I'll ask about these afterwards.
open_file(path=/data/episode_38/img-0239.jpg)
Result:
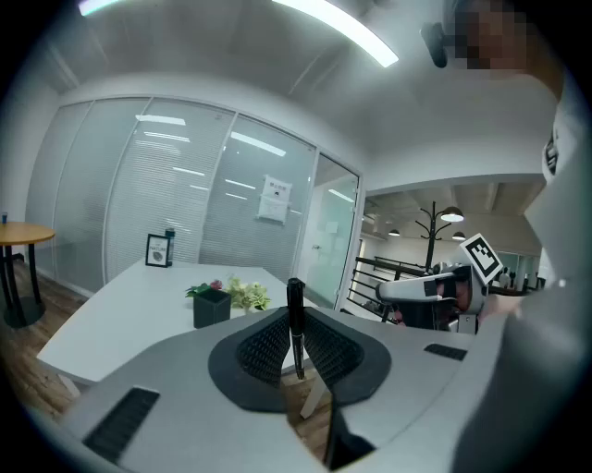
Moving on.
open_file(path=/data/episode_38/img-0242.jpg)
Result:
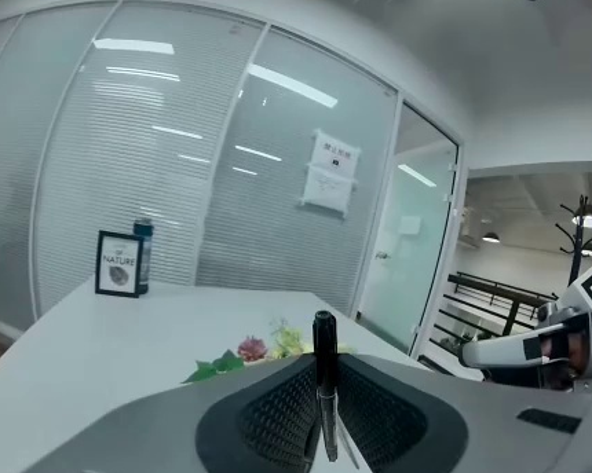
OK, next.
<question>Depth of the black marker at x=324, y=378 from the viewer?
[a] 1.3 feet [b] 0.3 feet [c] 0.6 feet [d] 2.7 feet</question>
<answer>[b]</answer>
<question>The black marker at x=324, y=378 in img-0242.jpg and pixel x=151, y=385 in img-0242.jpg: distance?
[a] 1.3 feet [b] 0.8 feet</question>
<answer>[a]</answer>
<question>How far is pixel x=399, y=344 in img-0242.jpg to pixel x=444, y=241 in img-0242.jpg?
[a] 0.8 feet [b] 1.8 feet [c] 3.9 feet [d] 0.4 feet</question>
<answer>[c]</answer>
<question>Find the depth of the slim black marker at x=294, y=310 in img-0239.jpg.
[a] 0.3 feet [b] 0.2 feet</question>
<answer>[a]</answer>
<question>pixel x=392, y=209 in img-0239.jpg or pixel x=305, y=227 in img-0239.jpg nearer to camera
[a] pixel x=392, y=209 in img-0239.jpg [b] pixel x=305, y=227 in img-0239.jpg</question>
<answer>[b]</answer>
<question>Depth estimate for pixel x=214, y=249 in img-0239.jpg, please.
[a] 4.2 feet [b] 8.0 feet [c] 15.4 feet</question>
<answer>[a]</answer>
